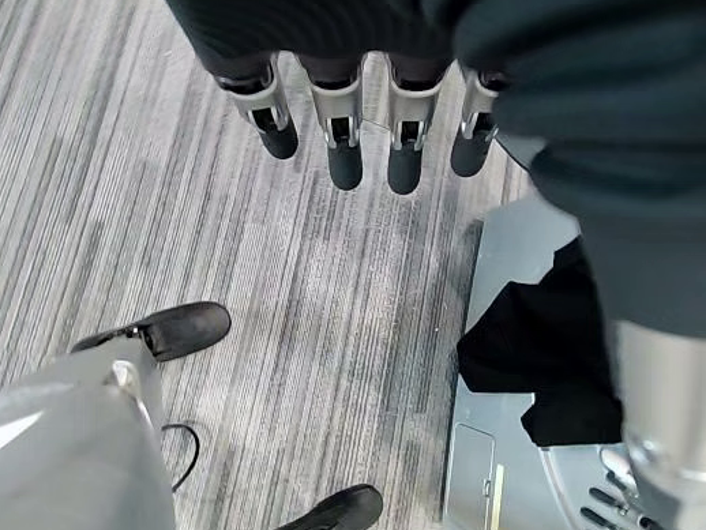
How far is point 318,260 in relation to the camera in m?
0.611

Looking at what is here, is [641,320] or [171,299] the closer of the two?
[641,320]

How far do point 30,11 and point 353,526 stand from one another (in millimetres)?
739

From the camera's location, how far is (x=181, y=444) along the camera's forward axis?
531 millimetres

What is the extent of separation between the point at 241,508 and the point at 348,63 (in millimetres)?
585

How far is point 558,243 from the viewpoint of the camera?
524 mm

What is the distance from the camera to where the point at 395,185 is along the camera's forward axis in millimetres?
191

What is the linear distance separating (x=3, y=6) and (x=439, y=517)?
0.870m

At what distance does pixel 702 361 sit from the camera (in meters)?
0.064

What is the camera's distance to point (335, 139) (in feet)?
0.519

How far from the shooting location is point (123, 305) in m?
0.520

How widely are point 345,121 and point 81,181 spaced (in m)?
0.486

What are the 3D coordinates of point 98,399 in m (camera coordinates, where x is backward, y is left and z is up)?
(-0.247, 0.141, -0.075)

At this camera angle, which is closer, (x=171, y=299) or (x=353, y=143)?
(x=353, y=143)

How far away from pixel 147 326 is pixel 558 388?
18.50 inches

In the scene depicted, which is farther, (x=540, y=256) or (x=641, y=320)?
(x=540, y=256)

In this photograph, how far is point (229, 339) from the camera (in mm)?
559

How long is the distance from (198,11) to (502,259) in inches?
23.18

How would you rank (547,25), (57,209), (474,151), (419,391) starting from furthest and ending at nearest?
(419,391) > (57,209) > (474,151) > (547,25)

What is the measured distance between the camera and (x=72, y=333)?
0.502 m

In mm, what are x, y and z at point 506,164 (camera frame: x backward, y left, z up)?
(-768, -281, 185)

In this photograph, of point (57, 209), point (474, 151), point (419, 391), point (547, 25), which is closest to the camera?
point (547, 25)

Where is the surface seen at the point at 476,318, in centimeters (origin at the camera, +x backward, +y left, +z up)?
(-63.0, -18.5, -7.9)
